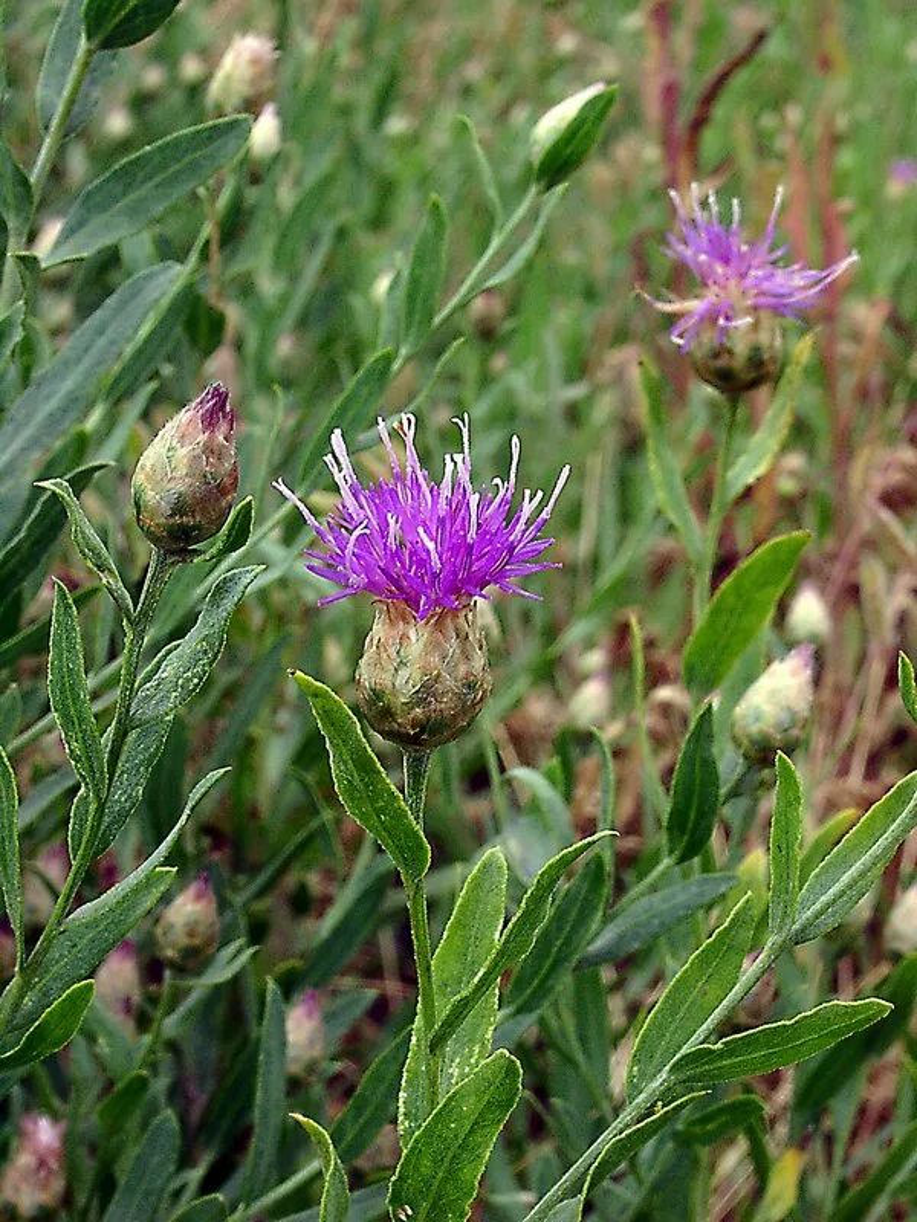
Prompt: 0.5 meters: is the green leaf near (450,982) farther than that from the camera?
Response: no

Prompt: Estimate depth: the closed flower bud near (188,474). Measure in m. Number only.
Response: 0.194

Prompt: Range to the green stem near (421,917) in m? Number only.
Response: 0.189

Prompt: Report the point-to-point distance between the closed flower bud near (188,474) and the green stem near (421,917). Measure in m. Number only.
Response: 0.040

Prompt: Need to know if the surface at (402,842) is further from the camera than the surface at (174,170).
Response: no

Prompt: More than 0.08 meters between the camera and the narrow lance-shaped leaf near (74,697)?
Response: yes

